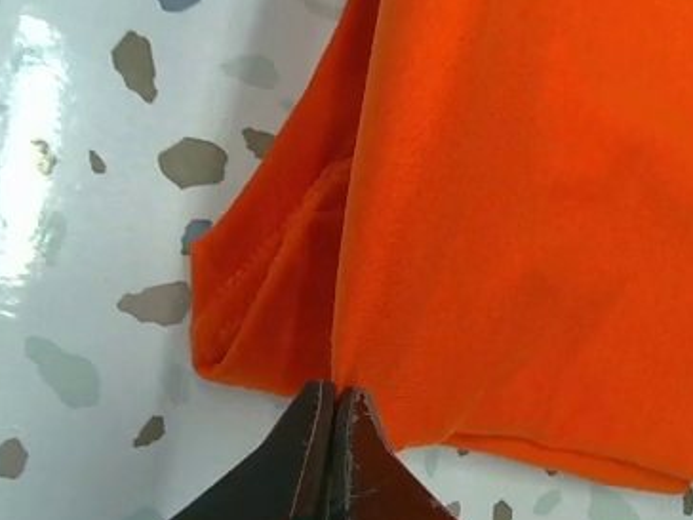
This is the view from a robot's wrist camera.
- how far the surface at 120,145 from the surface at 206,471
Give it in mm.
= 94
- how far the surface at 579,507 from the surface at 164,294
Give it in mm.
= 157
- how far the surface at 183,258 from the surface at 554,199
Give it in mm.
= 112
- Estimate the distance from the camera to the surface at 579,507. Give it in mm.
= 251
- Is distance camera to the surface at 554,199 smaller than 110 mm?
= no
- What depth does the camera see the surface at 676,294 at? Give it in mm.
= 244
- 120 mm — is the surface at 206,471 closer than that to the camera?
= no
